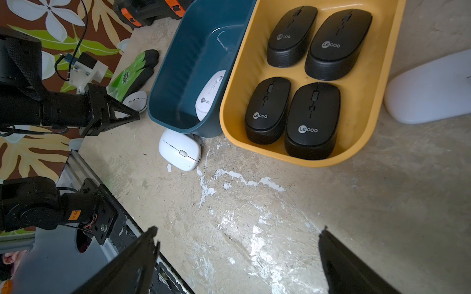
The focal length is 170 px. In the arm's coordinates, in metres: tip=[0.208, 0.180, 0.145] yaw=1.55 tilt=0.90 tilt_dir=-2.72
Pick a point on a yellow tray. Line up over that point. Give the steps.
Yellow tray: pixel (244, 64)
Going straight down, the gripper lands at: (286, 222)
Gap right in the picture ≈ -0.028 m
Gap up in the picture ≈ 0.196 m
Picture right, in the arm's axes = (cos(yaw), sin(yaw)) = (cos(1.55), sin(1.55)) = (0.021, 1.000)
Picture up, in the arm's axes = (-sin(yaw), cos(yaw)) = (-1.000, 0.021)
Move = gap right × picture right + gap up × picture up = -0.028 × (0.021, 1.000) + 0.196 × (-1.000, 0.021) = (-0.197, -0.024) m
Goal = tip + move = (0.208, 0.180) + (-0.197, -0.024) = (0.011, 0.156) m
Length of the move = √((-0.197)² + (-0.024)²) = 0.198 m
Lined up before the move (within 0.02 m)? 0.198 ≥ 0.02, so no
